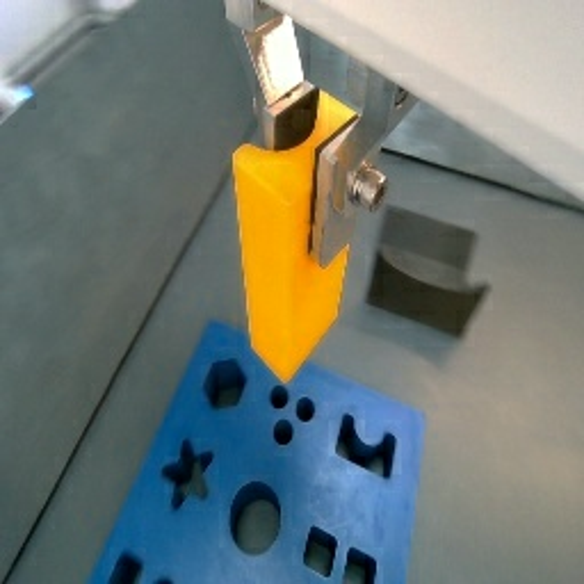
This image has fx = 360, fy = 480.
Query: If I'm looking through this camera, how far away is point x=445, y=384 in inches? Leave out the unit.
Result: 15.6
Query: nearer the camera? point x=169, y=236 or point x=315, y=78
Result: point x=169, y=236
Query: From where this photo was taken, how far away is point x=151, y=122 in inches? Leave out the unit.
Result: 16.5
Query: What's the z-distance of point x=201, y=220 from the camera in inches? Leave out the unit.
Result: 20.3
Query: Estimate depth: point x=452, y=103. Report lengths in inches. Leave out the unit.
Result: 2.7
